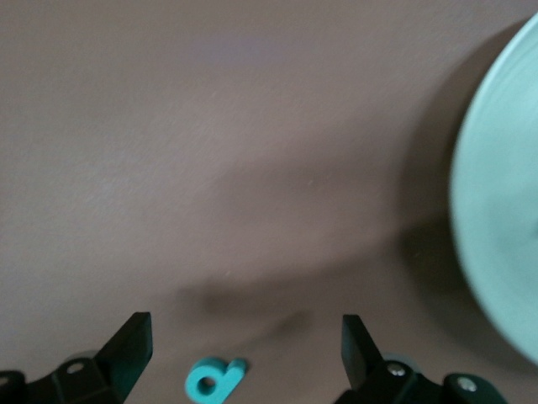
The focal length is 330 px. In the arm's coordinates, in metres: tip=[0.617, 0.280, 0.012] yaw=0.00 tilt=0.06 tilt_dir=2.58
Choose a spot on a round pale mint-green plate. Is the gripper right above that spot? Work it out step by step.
Round pale mint-green plate: at (493, 181)
Going straight down, the gripper lands at: (252, 308)
Gap right in the picture ≈ 0.122 m
Gap up in the picture ≈ 0.070 m
Picture right, in the arm's axes = (cos(yaw), sin(yaw)) = (cos(0.00), sin(0.00)) = (1.000, 0.000)
Picture up, in the arm's axes = (-sin(yaw), cos(yaw)) = (0.000, 1.000)
Move = gap right * picture right + gap up * picture up = 0.122 * (1.000, 0.000) + 0.070 * (0.000, 1.000) = (0.122, 0.070) m
Goal = tip + move = (0.617, 0.280) + (0.122, 0.070) = (0.739, 0.350) m
Distance to move = sqrt(0.122^2 + 0.070^2) = 0.141 m
Lined up (within 0.02 m)? 0.141 >= 0.02, so no
